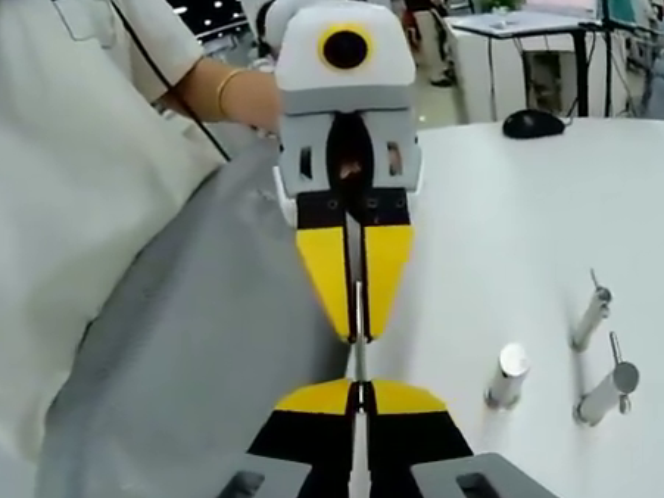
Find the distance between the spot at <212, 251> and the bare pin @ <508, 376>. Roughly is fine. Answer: My estimate is 225 millimeters.
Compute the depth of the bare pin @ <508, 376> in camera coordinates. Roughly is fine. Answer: It's about 136 millimeters away.
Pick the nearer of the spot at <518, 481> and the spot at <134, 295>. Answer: The spot at <518, 481> is closest.
